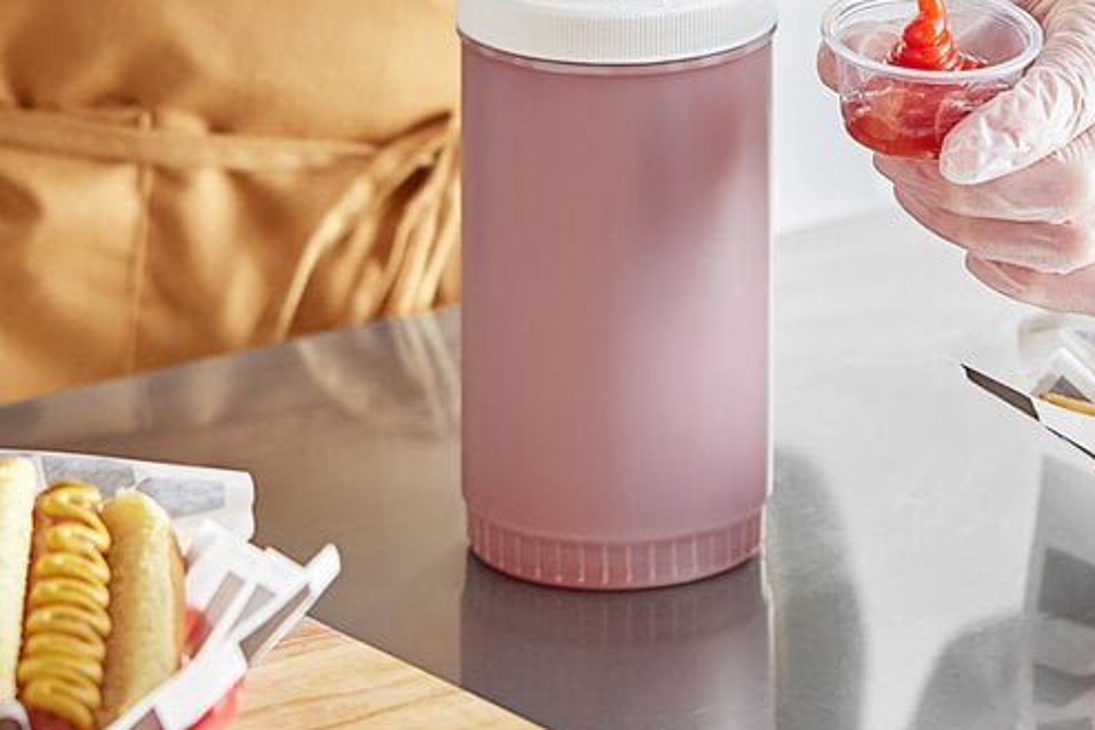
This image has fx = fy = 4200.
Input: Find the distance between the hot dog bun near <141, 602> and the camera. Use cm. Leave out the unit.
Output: 120.7
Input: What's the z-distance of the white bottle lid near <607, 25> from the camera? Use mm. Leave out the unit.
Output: 1286
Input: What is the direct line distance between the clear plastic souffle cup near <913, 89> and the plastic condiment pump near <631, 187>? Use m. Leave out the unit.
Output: 0.095
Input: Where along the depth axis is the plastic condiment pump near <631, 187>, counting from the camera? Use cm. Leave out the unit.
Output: 130.6
